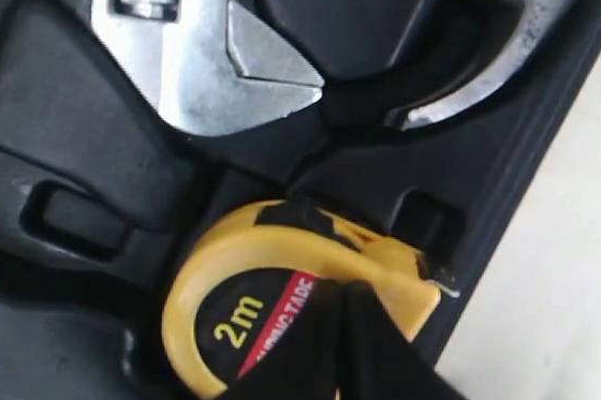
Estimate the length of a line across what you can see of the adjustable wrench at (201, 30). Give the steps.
True span: about 2.7 cm
Endpoints: (133, 80), (240, 3)
Apparent span = sqrt((240 - 133)^2 + (80 - 3)^2) = 132 px
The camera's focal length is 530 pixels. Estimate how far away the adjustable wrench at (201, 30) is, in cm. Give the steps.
Depth = focal length * true span / apparent span = 530 * 2.7 / 132 = 10.8 cm
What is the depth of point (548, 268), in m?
0.169
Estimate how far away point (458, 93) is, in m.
0.116
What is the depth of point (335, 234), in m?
0.116
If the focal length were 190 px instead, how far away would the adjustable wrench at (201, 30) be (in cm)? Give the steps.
Depth = focal length * true span / apparent span = 190 * 2.7 / 132 = 3.9 cm
